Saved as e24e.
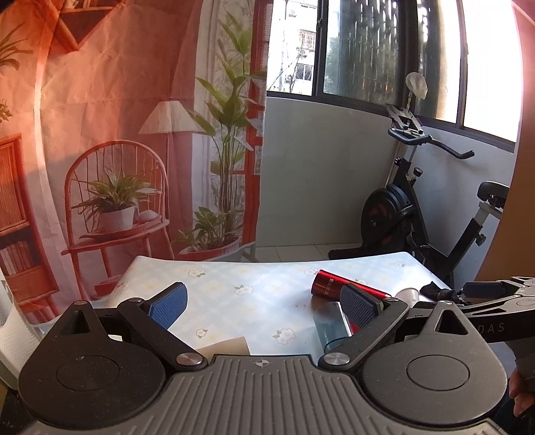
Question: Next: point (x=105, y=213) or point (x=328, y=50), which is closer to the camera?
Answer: point (x=105, y=213)

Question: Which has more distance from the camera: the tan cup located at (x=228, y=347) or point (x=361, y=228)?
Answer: point (x=361, y=228)

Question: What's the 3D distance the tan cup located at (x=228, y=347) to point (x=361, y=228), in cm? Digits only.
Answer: 149.3

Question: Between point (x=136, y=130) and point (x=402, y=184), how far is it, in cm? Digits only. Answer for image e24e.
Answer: 134.0

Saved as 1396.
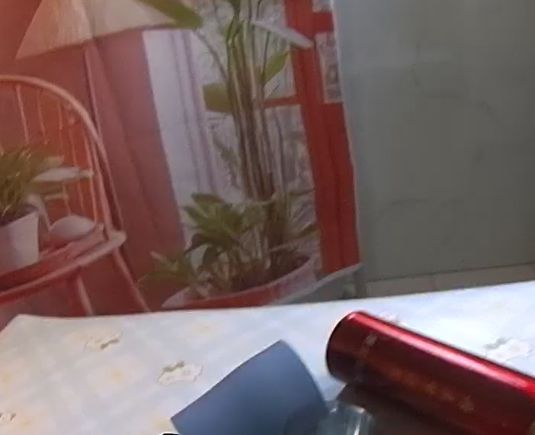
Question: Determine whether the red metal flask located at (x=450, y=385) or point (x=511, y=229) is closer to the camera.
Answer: red metal flask located at (x=450, y=385)

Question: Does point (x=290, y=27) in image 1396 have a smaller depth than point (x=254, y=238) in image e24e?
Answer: Yep

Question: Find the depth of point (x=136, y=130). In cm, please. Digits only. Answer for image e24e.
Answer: 74.3

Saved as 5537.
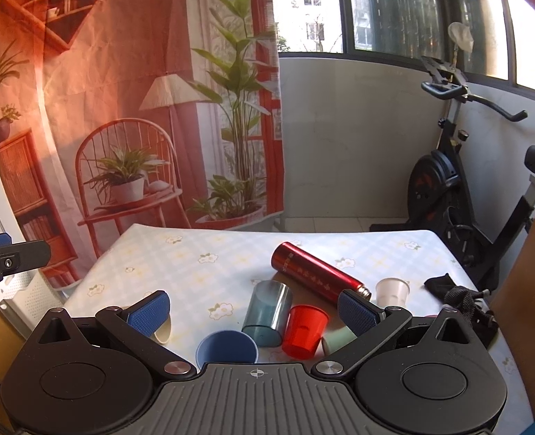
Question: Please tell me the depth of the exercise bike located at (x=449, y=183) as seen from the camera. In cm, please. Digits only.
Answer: 95.4

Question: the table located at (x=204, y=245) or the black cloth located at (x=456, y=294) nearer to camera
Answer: black cloth

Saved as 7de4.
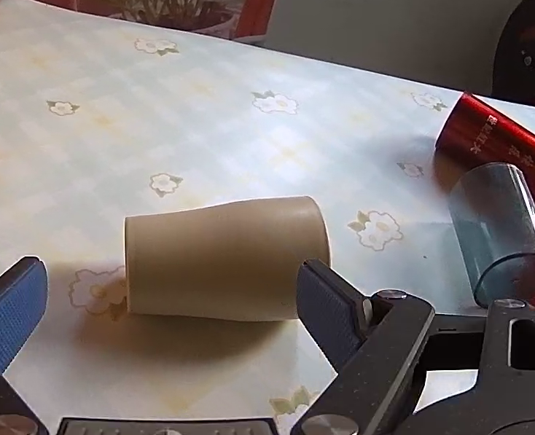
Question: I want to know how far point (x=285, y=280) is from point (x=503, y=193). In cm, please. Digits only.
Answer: 20.0

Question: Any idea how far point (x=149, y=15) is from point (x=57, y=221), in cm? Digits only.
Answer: 78.5

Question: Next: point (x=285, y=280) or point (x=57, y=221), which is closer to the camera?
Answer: point (x=285, y=280)

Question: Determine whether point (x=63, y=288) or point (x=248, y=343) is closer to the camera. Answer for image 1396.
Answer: point (x=248, y=343)

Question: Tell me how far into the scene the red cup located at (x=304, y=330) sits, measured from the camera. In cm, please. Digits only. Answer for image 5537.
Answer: 34.3

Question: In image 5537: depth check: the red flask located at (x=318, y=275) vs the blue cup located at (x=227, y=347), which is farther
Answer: red flask

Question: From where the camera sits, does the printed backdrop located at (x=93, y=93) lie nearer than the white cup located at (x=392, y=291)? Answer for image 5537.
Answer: Nope

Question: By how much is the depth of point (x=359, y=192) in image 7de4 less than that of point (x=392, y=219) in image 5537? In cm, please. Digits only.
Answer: 114.2

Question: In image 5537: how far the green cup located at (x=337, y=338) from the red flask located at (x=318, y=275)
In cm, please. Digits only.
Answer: 13.4

